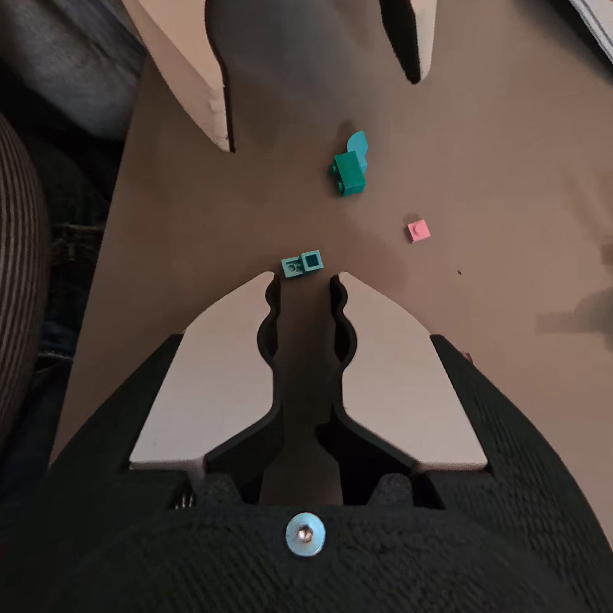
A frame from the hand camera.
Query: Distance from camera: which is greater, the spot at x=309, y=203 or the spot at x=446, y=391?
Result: the spot at x=309, y=203
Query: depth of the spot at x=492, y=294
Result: ~0.150m
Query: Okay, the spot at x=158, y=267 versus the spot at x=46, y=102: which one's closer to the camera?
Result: the spot at x=158, y=267
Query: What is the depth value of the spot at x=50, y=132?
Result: ~0.275m
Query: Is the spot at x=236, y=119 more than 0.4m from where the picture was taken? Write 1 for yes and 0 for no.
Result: 0
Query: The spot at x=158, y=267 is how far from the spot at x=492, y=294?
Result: ~0.147m
